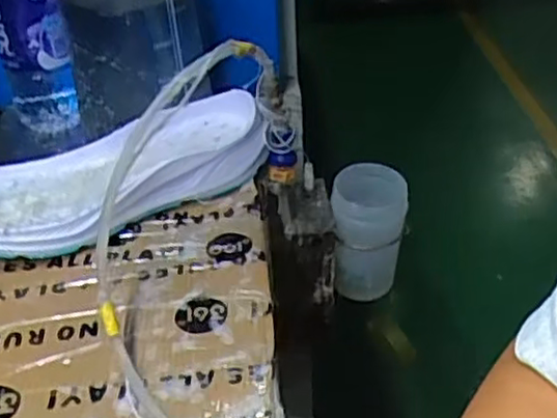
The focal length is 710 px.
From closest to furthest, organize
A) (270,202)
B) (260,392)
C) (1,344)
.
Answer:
(260,392)
(1,344)
(270,202)

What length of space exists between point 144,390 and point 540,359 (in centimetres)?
23.3

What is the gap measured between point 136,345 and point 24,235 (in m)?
0.12

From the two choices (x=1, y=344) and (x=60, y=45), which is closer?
(x=1, y=344)

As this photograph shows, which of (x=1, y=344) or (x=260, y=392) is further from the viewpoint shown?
(x=1, y=344)

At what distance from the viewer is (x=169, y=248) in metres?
0.54

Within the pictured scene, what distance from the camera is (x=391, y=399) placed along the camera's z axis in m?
1.32

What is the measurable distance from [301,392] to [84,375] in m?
0.66

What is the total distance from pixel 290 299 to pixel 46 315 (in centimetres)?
27.0

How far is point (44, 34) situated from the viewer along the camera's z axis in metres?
0.63

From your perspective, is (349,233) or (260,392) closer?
(260,392)

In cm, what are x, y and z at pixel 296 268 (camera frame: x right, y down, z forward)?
(1.9, 5.7, 67.6)

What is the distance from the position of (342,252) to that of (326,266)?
22 mm

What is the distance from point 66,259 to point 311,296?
10.12 inches

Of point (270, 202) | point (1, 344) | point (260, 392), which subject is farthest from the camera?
point (270, 202)

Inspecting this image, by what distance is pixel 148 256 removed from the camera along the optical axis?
53.0cm

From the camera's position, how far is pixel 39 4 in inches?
24.45

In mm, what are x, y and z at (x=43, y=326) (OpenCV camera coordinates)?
(-150, 77, 479)

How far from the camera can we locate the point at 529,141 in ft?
7.59

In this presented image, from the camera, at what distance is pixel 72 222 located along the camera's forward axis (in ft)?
1.72

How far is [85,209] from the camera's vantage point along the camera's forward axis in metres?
0.53

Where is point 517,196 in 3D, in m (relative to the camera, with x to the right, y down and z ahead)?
(0.763, -0.039, 2.180)

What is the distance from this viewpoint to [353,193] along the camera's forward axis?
672 millimetres
